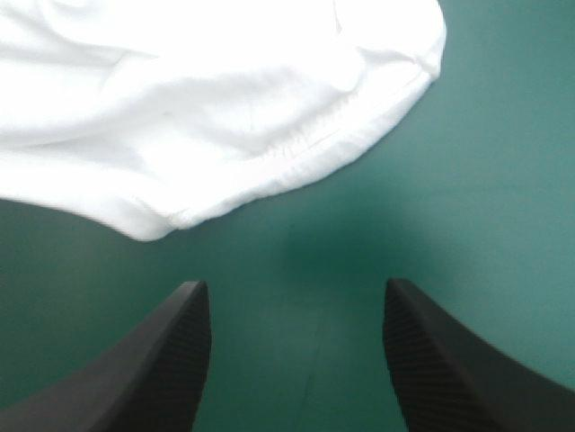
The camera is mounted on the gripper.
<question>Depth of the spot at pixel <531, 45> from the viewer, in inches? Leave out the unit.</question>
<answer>7.2</answer>
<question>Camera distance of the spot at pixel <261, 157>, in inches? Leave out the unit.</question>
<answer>7.6</answer>
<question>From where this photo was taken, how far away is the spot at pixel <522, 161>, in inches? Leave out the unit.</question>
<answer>7.2</answer>
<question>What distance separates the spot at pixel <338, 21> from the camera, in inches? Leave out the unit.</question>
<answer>7.5</answer>
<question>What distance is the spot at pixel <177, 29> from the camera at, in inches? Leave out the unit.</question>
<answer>7.8</answer>
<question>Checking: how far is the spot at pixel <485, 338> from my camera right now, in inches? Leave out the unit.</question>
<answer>7.2</answer>
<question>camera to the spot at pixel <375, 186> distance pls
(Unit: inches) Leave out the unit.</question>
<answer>7.5</answer>
